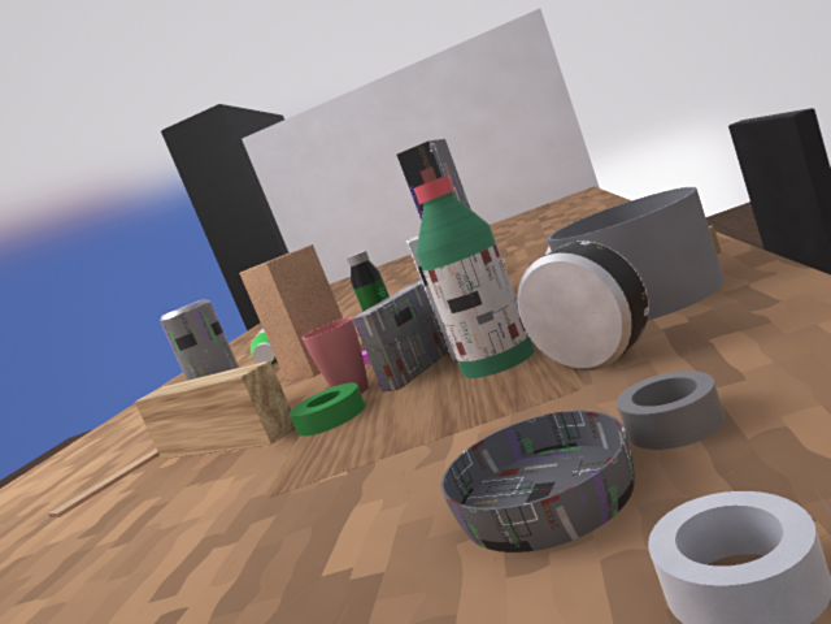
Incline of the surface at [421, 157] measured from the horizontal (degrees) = 90°
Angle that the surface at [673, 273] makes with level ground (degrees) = 90°
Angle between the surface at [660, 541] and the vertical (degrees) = 90°
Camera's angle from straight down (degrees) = 81°
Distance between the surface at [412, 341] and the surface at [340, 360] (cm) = 6.8 cm
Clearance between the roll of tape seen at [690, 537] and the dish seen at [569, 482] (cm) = 4.0 cm
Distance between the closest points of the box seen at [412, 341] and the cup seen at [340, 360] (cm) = 2.2 cm
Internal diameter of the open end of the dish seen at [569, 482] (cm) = 8.6 cm
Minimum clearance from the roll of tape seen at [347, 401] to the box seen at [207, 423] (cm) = 0.8 cm
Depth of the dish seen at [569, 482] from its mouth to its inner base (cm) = 1.9 cm
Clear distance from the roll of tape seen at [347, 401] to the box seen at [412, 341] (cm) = 2.1 cm
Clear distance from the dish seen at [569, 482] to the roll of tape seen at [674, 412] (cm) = 1.0 cm
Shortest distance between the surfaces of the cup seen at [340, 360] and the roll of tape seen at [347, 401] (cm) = 1.0 cm
